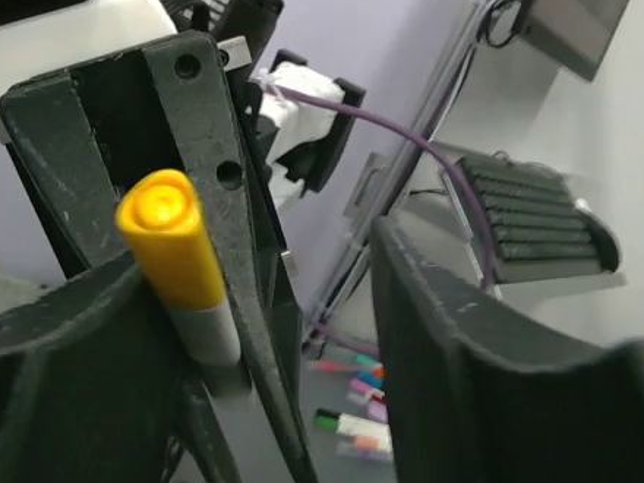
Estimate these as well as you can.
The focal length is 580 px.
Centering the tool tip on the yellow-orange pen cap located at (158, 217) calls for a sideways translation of 0.016 metres to the left.
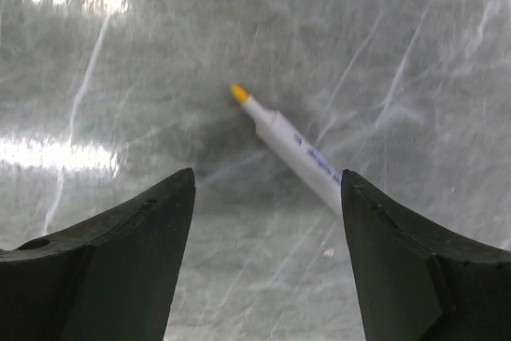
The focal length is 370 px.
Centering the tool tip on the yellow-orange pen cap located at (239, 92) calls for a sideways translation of 0.010 metres to the left.
